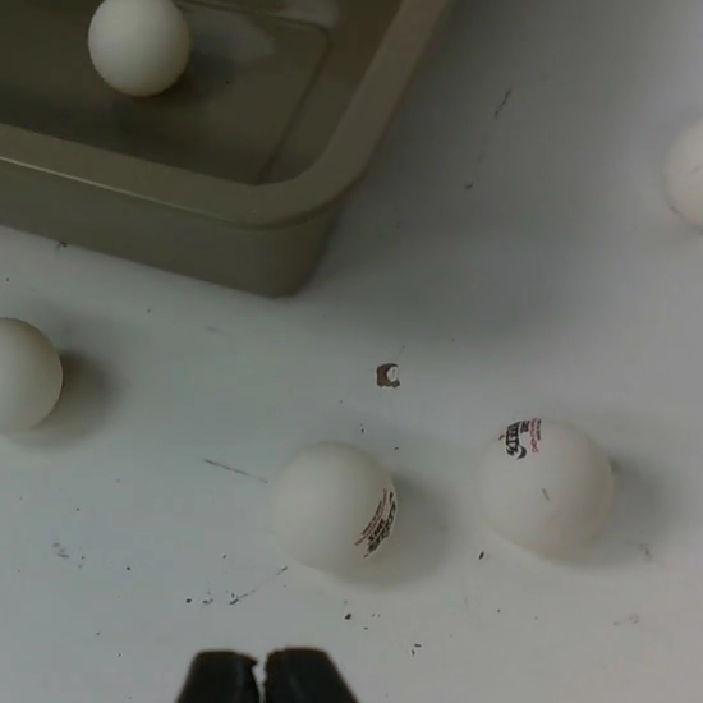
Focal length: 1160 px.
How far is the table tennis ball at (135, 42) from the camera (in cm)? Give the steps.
Physical span ≈ 3.9 cm
Endpoints: (88, 42), (189, 42)
Span in the image = 189 - 88 = 101 px
Distance = focal length × physical span / span in the image = 1160 × 3.9 / 101 = 44.8 cm
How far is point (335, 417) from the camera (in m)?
0.396
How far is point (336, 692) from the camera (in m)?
0.103
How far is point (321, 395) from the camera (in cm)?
40.1
